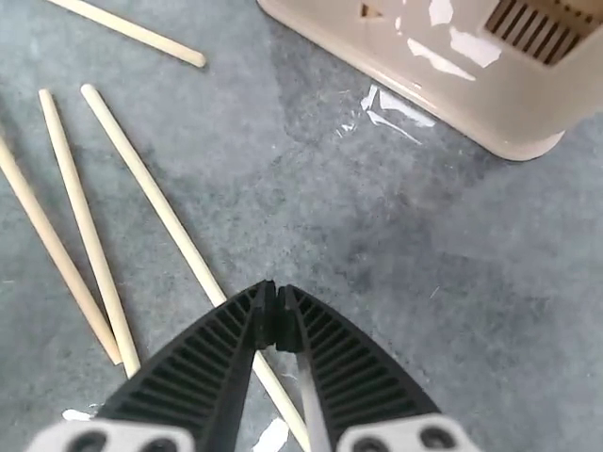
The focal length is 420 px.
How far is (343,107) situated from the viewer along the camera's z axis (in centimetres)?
18.4

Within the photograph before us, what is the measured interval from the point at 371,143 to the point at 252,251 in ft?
0.22

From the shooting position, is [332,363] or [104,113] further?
[104,113]

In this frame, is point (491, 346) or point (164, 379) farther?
point (491, 346)

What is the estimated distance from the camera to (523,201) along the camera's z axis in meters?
0.18

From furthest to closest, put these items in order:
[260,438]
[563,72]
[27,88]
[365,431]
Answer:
[27,88], [260,438], [563,72], [365,431]

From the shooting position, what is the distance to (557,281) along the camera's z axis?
0.17m

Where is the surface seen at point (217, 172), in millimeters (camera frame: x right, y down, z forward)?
(-40, -23, 182)

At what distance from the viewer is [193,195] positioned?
7.15 inches

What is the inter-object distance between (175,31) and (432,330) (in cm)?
17.1

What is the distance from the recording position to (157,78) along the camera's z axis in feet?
0.62

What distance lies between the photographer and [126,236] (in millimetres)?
180

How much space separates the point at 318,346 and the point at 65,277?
0.13 m

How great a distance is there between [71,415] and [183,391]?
119mm

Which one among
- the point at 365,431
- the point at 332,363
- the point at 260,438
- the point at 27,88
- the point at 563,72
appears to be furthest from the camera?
the point at 27,88

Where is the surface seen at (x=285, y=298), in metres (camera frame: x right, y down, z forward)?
(-0.008, 0.021, 0.127)

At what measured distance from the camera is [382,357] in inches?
3.80

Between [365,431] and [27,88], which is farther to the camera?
[27,88]

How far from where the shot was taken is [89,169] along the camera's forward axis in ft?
0.60

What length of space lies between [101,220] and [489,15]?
0.16m

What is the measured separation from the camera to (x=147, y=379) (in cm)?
8.8

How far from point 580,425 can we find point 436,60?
15.0 centimetres

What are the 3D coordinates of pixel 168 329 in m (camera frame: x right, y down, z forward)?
(-0.058, 0.042, 0.175)
